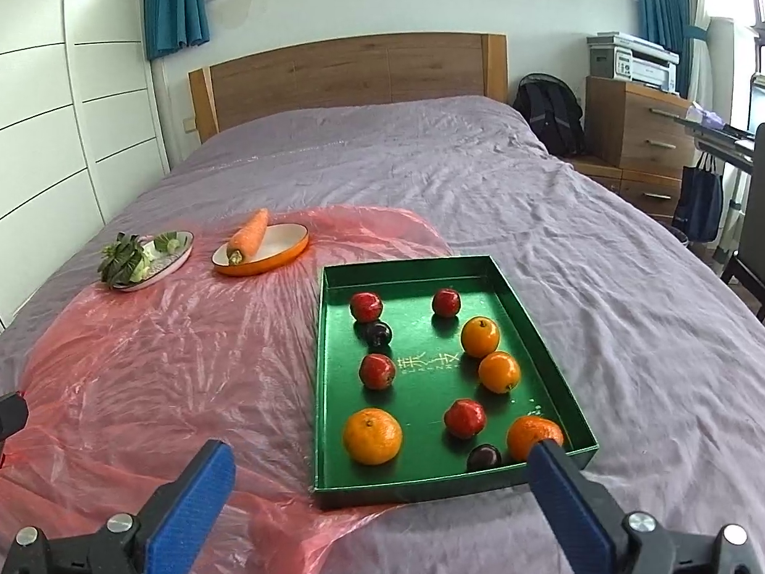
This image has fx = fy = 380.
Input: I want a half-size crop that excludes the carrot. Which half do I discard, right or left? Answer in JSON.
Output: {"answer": "left"}
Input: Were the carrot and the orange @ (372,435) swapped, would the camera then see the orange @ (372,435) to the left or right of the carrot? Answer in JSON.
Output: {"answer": "left"}
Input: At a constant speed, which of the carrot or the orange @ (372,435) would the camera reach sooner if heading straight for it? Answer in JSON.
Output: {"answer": "the orange"}
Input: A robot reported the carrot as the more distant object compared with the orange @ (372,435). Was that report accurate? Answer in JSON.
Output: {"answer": "yes"}
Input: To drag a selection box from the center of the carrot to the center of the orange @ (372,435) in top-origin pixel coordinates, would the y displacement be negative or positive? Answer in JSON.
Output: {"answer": "positive"}
